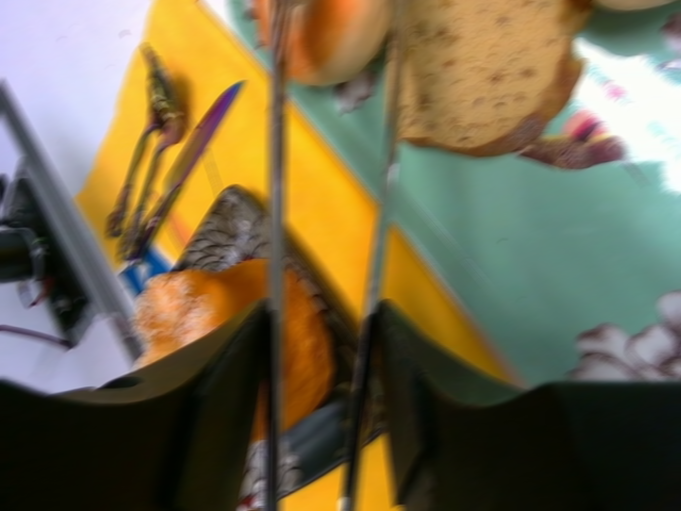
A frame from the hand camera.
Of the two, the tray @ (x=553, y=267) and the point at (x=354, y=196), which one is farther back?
The point at (x=354, y=196).

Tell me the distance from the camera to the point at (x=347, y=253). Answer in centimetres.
26.4 centimeters.

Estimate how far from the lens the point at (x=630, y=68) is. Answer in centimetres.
17.6 centimeters.

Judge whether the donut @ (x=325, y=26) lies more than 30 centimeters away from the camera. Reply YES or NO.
NO.

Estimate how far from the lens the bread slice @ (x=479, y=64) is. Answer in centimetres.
18.8 centimeters.

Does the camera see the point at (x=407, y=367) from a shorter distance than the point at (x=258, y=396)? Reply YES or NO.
YES.

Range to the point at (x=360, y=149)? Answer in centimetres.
25.5 centimeters.

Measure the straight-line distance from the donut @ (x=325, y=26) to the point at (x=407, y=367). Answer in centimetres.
17.5 centimeters.

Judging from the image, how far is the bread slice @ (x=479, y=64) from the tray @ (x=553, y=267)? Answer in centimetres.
10.3 centimeters.

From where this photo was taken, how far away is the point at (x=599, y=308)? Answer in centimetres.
19.6 centimeters.

